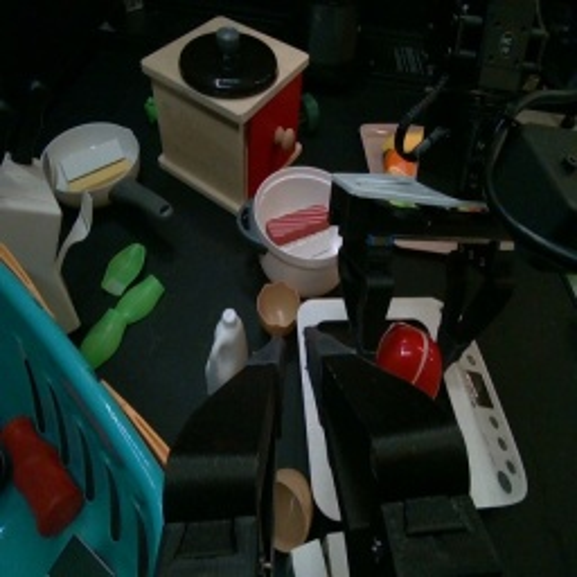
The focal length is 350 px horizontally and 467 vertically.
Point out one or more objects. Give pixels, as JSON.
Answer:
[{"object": "stove", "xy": [485, 418]}]

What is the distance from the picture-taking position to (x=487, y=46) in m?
0.186

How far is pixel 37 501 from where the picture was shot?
0.261 meters

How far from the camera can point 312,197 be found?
46.3 centimetres

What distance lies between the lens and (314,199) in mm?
464

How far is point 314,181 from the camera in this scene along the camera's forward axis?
17.95 inches
